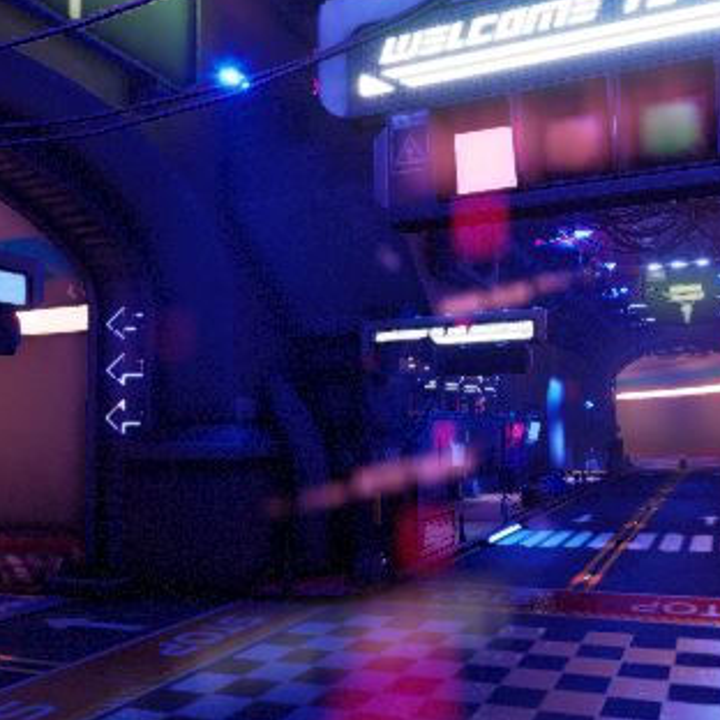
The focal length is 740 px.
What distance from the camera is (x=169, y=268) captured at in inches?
884

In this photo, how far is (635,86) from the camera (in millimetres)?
4245

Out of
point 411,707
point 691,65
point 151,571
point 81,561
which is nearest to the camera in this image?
point 691,65

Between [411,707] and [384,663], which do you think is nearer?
[411,707]

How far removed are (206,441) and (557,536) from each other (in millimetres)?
14728

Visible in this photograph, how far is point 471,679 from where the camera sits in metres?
12.7

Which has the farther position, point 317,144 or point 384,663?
point 317,144

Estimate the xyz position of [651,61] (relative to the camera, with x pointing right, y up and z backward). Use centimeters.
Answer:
(175, 178, -424)

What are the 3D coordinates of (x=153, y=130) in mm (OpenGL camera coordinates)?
(-4974, 5687, -19343)

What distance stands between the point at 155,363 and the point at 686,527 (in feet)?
71.2

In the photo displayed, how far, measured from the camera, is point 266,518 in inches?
859

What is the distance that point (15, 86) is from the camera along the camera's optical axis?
57.5 feet

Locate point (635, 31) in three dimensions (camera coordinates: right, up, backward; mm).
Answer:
(1683, 1984, -4319)

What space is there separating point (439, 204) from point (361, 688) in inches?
404

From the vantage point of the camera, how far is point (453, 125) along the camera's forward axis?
484 cm

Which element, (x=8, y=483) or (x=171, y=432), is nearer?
(x=171, y=432)

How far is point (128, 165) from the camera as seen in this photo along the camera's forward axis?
2017 centimetres

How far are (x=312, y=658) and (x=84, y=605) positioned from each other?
8.49 m

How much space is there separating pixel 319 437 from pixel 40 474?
30.7ft

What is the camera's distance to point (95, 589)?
20.9m

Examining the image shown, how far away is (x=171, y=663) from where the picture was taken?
1474 centimetres

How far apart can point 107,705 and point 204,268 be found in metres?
12.4

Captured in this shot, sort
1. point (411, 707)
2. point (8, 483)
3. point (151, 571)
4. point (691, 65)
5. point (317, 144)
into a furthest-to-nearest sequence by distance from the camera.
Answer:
point (8, 483) → point (151, 571) → point (317, 144) → point (411, 707) → point (691, 65)
